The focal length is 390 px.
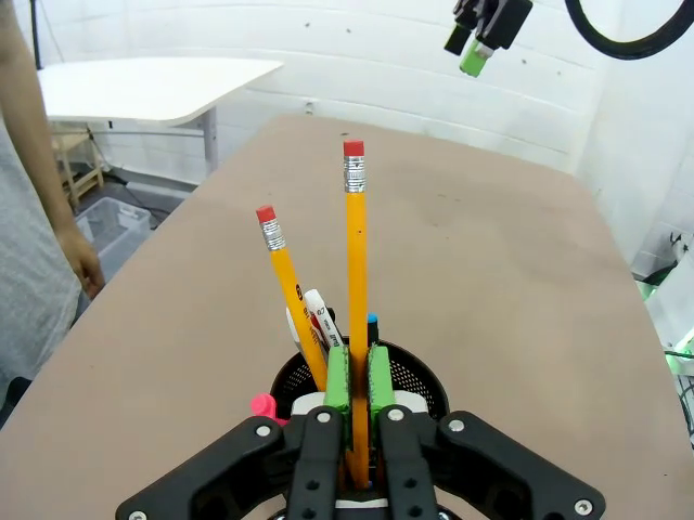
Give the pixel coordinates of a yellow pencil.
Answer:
(356, 294)

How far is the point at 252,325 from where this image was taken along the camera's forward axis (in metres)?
0.313

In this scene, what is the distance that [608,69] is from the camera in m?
1.153

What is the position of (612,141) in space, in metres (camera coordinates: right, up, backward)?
(1.108, 0.517, -1.319)

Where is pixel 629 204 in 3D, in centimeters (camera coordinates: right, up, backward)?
(129.9, 28.0, -146.1)

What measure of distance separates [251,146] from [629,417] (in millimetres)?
589

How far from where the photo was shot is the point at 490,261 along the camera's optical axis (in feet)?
1.352

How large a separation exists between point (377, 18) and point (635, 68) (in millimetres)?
1053

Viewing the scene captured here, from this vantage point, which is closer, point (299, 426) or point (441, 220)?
point (299, 426)

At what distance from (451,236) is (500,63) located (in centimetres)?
121.9

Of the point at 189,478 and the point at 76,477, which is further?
the point at 76,477

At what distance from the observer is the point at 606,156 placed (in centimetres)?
136.6

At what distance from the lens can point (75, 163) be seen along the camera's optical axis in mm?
1970

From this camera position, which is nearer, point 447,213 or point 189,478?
point 189,478

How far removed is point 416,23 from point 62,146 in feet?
6.201

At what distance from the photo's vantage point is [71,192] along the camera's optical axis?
176.7 cm

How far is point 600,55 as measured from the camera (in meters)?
1.142

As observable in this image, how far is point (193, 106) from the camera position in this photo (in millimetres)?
700
